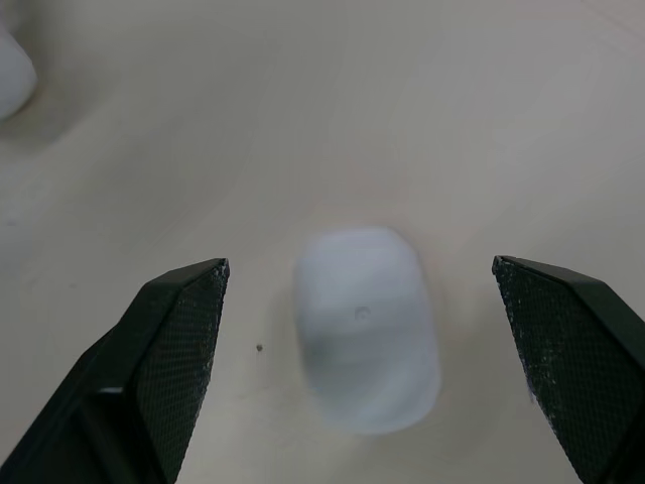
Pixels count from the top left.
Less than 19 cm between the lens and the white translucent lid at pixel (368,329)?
yes

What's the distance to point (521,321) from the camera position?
Point (521,321) sits about 8.8 cm away.

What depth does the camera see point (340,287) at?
I'd estimate 12.3 cm.

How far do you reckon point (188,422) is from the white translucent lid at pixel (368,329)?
About 5.8 cm apart.

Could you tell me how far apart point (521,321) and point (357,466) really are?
I'd say 5.5 cm.

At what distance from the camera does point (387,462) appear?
That's 9.9 cm.

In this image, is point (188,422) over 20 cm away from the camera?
no

